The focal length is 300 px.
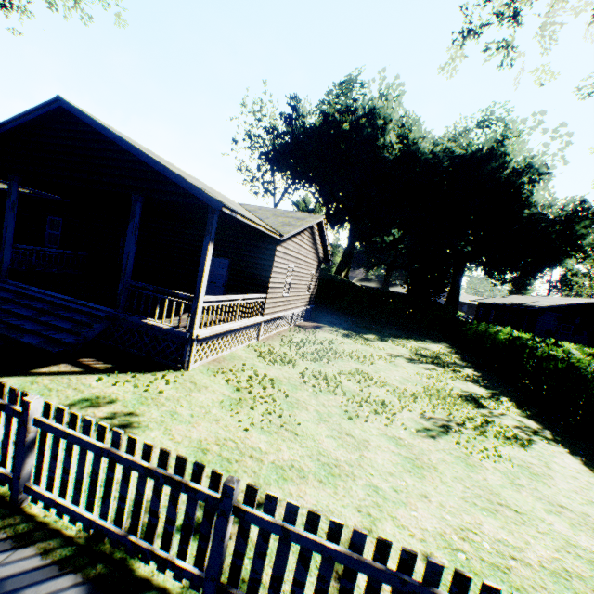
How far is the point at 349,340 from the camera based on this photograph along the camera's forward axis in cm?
1736

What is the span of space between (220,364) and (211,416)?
124 inches

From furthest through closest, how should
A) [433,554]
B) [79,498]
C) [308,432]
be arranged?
[308,432], [433,554], [79,498]

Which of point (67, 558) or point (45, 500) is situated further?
point (45, 500)

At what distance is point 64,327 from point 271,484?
23.2ft

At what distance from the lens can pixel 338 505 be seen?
174 inches

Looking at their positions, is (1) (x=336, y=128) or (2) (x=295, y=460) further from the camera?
(1) (x=336, y=128)

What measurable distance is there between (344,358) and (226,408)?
7.33m

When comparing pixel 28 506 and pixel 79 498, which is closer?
pixel 79 498

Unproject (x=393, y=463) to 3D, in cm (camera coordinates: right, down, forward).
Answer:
(189, 324, 578)

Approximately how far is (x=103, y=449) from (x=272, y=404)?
453 centimetres

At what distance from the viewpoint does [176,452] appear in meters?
4.84

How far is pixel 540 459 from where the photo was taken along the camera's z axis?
7195 millimetres

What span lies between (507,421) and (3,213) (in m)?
25.9

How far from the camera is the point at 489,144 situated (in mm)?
32250

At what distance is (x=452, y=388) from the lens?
11656 mm

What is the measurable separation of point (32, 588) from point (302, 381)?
699 centimetres

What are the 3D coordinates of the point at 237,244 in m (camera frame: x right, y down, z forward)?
(-2.63, -2.31, 13.07)

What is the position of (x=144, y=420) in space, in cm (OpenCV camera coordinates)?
(-284, 230, 552)

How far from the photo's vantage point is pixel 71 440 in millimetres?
3174

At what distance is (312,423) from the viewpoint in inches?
263

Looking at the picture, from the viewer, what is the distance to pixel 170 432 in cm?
534

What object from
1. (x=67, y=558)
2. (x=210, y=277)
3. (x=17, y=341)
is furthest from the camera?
(x=210, y=277)
